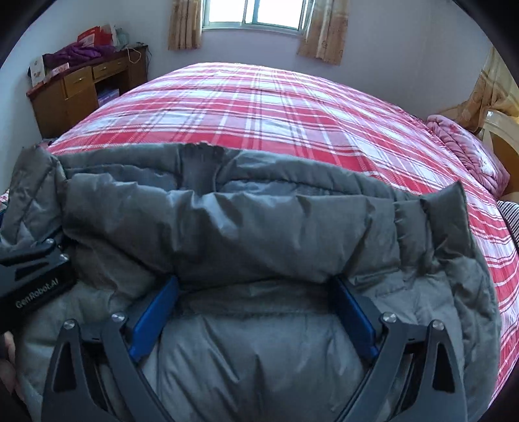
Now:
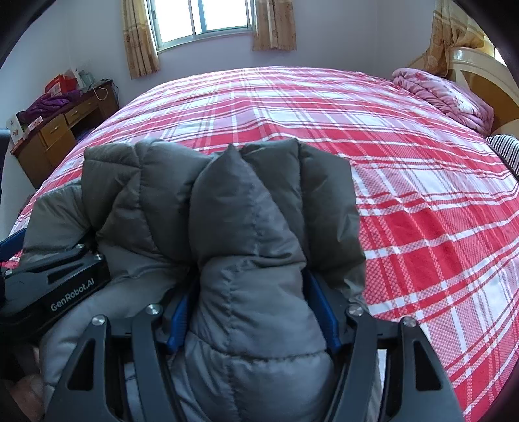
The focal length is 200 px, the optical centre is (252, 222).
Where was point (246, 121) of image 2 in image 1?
[339, 143]
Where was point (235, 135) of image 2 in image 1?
[334, 157]
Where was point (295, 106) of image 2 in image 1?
[372, 140]
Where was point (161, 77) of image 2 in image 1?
[199, 56]
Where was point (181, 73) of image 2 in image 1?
[220, 57]
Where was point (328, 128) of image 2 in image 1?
[403, 175]
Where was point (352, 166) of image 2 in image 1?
hidden
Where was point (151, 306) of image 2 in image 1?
on the gripper
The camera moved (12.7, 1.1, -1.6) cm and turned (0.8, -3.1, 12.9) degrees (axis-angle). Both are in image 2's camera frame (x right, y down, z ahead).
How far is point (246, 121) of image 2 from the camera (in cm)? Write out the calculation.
Match in image 1: (339, 143)
Lens distortion: too large to triangulate
Depth by eye ≈ 27.8 cm
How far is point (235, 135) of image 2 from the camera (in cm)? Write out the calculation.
Match in image 1: (334, 157)
Lens distortion: too large to triangulate
Depth by eye ≈ 25.1 cm
